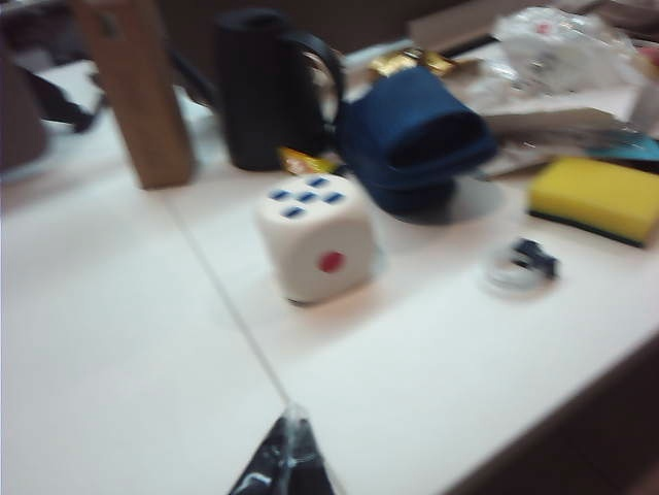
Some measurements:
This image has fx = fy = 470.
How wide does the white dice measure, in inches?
Probably around 3.2in.
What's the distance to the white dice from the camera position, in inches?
The depth is 13.7in.
